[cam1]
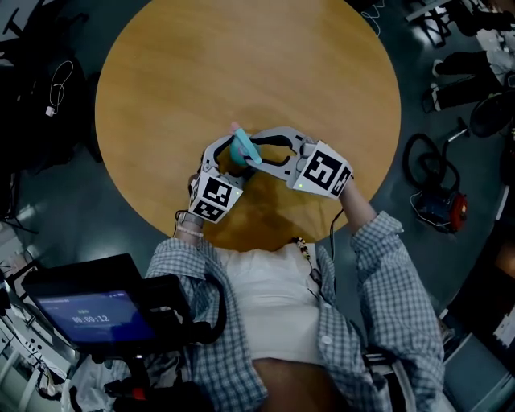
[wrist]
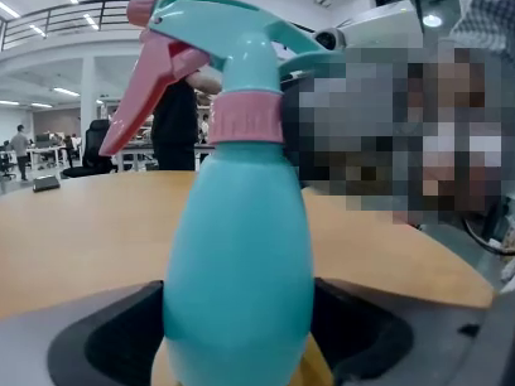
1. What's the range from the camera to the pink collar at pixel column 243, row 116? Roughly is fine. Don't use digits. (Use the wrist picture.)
seven centimetres
